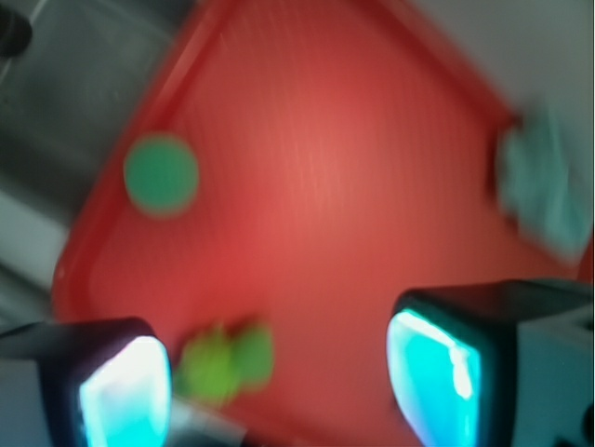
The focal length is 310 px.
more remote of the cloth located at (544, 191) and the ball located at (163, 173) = the cloth
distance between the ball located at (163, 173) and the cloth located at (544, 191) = 28.0 cm
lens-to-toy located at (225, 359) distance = 20.0 cm
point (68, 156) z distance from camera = 19.4 cm
